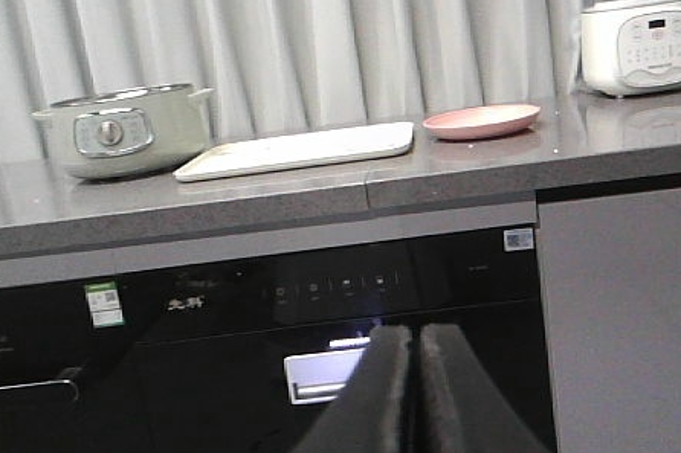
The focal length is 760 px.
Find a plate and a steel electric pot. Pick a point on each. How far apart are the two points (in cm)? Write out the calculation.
Plate: pixel (510, 124), depth ≈ 120.1 cm
Steel electric pot: pixel (139, 128), depth ≈ 125.2 cm
Gap in the image plane ≈ 60.6 cm
Depth gap = 125.2 − 120.1 = 5.1 cm
Distance = √(gap in the image plane² + depth gap²) = √(60.6² + 5.1²) = 60.8 cm
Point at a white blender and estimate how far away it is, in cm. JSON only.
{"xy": [639, 19], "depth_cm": 138.2}
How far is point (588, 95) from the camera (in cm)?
156.0
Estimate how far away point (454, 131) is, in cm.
121.4
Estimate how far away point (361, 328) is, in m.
1.095
